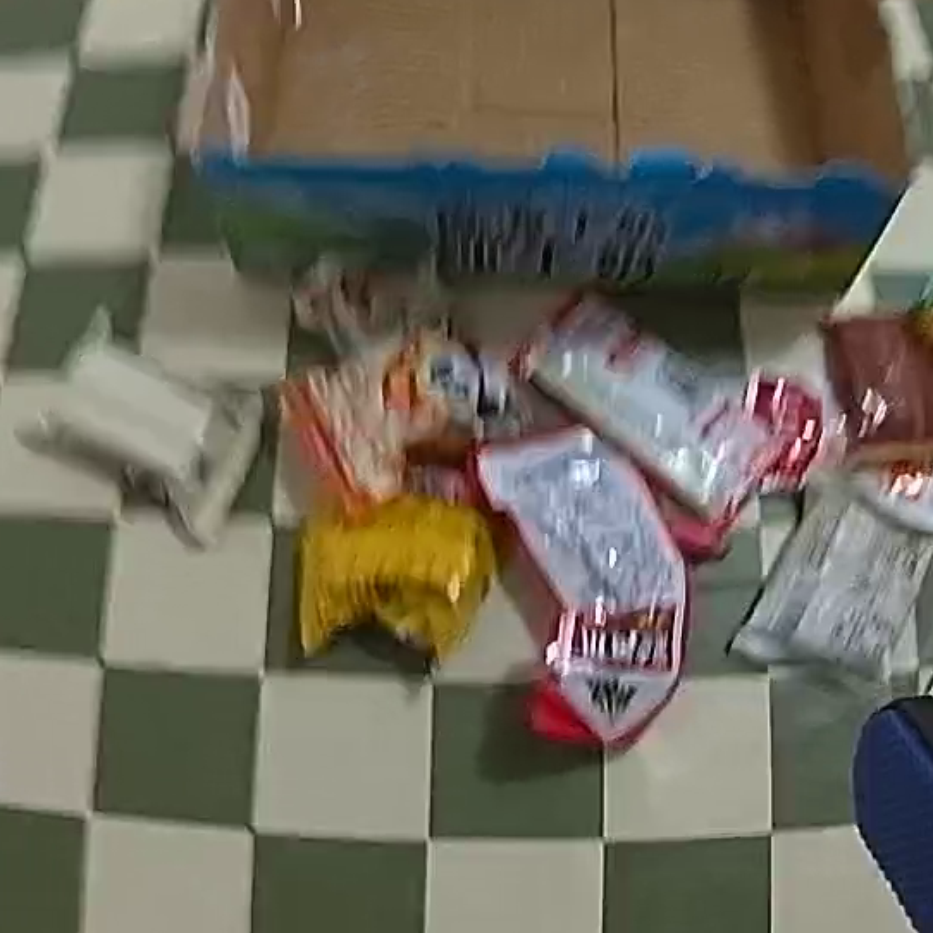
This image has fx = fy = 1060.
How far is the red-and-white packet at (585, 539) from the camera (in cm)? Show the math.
Physical size ≈ 14.2 cm
Endpoints: (562, 432), (628, 739)
Size in pixels = sqrt((628 - 562)^2 + (739 - 432)^2) = 314 px
Distance from the camera = focal length * physical size / size in pixels = 1060 * 14.2 / 314 = 47.9 cm
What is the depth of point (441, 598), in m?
0.439
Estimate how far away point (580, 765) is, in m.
0.436
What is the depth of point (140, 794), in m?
0.435
